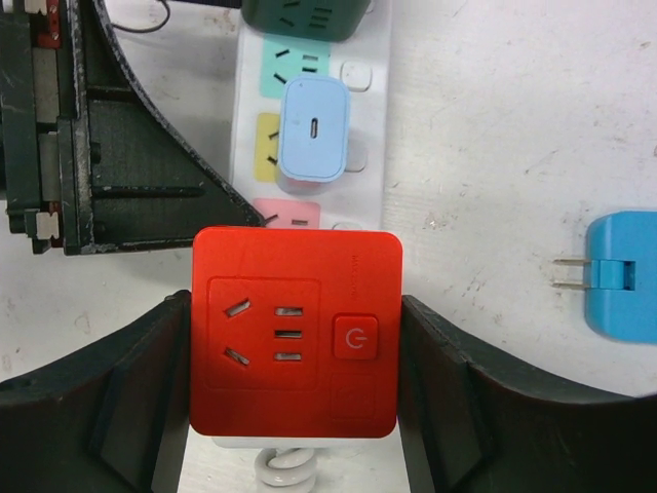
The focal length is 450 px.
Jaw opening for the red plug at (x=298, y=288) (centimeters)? 5.7 cm
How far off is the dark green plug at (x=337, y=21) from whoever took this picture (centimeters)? 20.0 cm
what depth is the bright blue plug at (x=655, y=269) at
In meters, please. 0.215 m
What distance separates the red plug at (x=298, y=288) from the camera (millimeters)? 123 mm
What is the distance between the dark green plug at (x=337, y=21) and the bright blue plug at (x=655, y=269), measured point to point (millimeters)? 194 mm
